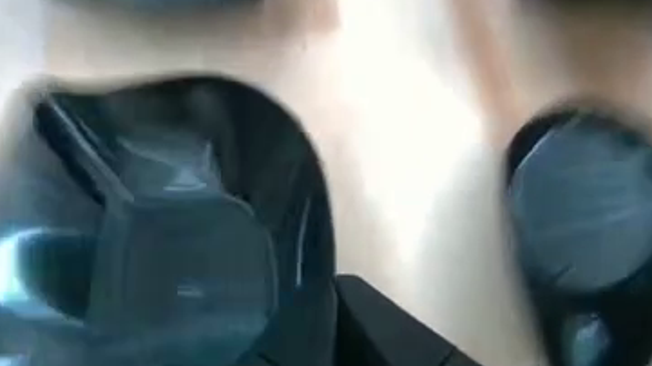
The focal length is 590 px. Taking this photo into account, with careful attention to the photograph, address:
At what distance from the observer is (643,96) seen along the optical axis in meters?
0.18

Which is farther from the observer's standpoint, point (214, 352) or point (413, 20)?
point (413, 20)

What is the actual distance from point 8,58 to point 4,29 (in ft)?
0.04

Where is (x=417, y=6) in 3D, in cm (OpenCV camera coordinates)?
(2.8, -5.5, 18.7)

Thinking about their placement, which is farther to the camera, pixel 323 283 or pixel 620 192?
pixel 620 192

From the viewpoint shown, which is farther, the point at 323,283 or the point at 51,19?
the point at 51,19

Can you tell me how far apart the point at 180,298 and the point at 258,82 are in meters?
0.07

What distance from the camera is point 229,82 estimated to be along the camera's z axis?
0.543ft

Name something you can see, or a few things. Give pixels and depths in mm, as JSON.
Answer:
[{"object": "teardrop plate", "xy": [600, 241], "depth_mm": 146}, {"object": "square wavy-edged plate", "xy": [153, 263], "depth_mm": 142}]

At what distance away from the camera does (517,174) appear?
0.16m

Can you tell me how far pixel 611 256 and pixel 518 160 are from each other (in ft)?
0.11

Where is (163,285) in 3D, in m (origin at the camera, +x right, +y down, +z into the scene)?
(-0.040, 0.025, 0.140)

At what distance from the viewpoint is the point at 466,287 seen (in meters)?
0.15

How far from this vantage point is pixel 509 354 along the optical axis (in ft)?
0.47

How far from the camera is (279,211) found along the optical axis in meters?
0.15

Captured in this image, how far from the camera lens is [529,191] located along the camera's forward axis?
15.3cm

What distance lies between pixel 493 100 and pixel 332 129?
4.8 centimetres

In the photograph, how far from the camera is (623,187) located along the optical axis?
15.3 centimetres
